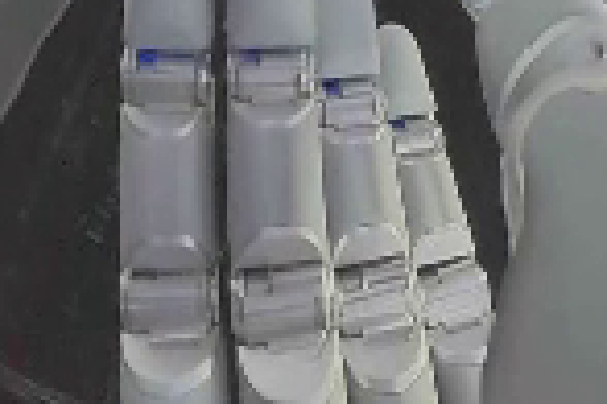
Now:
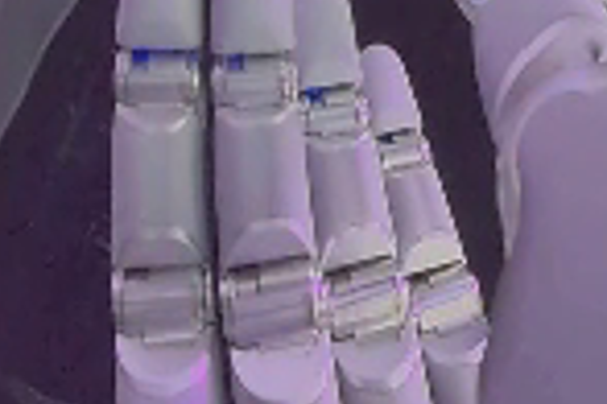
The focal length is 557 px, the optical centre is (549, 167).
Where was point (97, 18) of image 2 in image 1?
[92, 17]
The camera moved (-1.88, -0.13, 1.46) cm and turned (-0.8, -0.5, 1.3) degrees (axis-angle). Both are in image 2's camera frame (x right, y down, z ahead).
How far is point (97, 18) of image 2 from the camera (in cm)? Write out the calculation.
In image 1: (92, 17)
Lens distortion: too large to triangulate
Depth by eye ~ 62.8 cm
